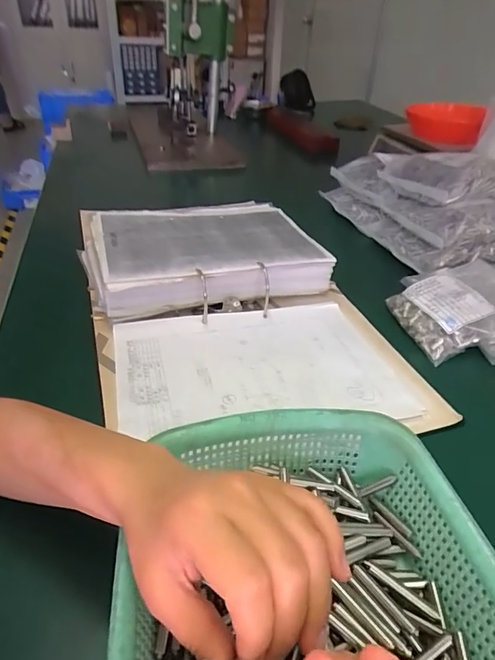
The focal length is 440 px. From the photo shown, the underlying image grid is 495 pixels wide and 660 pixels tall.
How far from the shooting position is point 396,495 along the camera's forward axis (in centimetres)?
34.3

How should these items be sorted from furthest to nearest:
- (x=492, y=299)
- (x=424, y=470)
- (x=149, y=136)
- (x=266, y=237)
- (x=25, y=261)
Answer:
(x=149, y=136) > (x=25, y=261) > (x=266, y=237) > (x=492, y=299) > (x=424, y=470)

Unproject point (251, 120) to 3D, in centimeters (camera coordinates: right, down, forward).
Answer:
(1.3, -60.9, 127.3)

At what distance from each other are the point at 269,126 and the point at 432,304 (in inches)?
35.61

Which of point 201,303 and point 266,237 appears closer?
point 201,303

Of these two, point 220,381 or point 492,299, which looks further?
point 492,299

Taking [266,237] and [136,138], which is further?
[136,138]

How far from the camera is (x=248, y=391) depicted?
1.512 ft

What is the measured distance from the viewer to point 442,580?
29.3 cm

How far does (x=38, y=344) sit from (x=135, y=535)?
489 millimetres

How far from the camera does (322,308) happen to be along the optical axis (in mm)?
586

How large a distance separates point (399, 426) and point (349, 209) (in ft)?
1.89

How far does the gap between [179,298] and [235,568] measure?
15.50 inches

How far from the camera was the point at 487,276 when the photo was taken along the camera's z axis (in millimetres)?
579

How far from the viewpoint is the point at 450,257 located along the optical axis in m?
0.68

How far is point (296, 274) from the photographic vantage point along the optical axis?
59.5 cm

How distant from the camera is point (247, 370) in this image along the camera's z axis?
0.48 meters

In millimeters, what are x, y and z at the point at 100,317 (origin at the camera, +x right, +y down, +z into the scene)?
(-179, -16, 533)

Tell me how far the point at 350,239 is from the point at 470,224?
0.22 metres

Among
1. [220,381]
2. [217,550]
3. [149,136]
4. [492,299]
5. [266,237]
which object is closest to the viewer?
[217,550]

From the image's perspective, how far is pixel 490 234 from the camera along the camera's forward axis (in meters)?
0.66

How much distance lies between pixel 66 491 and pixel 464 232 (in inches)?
24.77

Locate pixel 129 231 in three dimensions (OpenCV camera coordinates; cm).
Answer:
(-16.3, -13.7, 60.9)
